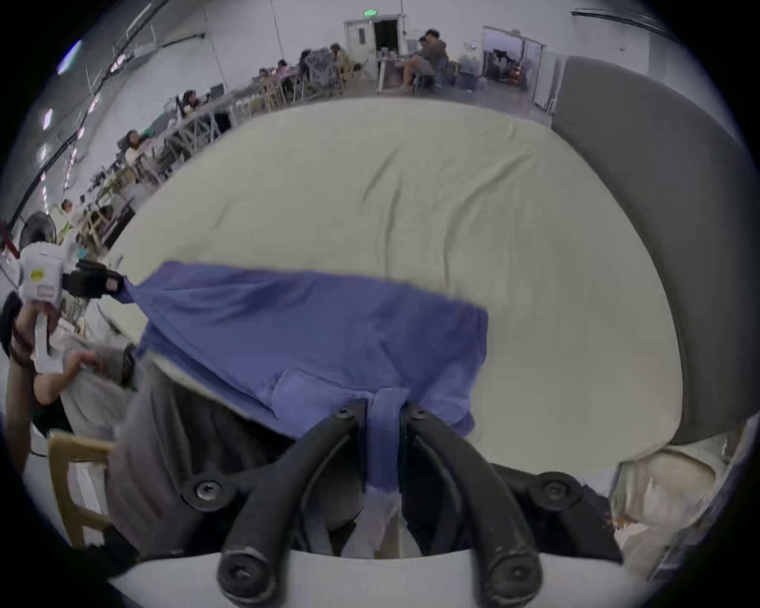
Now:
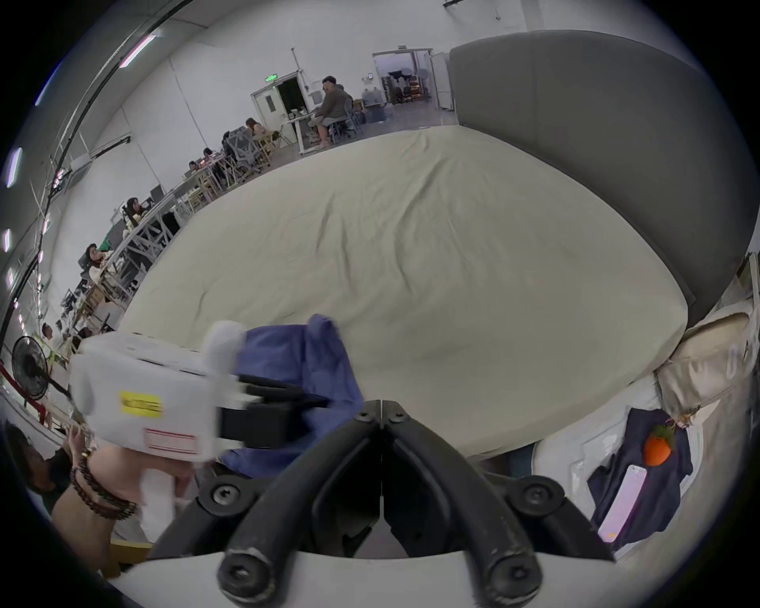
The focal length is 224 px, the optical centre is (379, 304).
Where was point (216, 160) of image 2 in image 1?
[288, 74]
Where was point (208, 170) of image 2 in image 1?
[277, 81]
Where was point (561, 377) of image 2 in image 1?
[549, 437]
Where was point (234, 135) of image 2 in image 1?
[314, 56]
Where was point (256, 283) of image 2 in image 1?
[288, 212]
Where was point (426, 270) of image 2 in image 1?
[471, 268]
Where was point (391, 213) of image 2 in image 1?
[455, 189]
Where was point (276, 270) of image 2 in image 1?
[313, 205]
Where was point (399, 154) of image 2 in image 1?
[481, 132]
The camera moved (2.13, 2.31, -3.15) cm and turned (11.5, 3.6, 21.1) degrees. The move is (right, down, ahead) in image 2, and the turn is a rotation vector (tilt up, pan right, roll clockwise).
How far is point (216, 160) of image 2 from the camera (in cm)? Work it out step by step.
Match in image 1: (288, 74)
Lens distortion: too large to triangulate
Estimated depth ≈ 313.2 cm
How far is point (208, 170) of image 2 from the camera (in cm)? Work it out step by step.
Match in image 1: (277, 81)
Lens distortion: too large to triangulate
Estimated depth ≈ 331.4 cm
